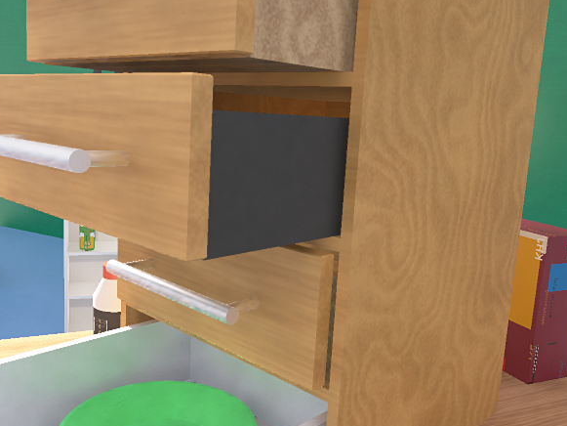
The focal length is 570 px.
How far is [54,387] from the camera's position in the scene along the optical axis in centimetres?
46.0

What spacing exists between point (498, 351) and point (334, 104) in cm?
31.8

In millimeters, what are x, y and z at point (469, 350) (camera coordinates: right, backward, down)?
(159, -490, 117)

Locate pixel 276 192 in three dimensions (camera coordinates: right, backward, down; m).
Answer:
(-0.004, -0.304, -0.011)

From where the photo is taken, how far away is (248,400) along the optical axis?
0.509 meters

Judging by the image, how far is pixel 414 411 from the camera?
43.1 centimetres

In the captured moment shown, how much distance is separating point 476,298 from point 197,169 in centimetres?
31.4

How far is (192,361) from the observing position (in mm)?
560

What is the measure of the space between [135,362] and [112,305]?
0.090 m

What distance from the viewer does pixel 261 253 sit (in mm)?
373

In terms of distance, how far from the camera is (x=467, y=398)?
0.504m

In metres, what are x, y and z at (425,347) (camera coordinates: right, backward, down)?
(0.105, -0.428, 0.100)

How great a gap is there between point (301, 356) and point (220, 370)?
19.8cm

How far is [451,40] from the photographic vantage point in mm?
385

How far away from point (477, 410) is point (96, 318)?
0.384 meters

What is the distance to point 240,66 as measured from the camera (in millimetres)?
339

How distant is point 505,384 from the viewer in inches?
24.47
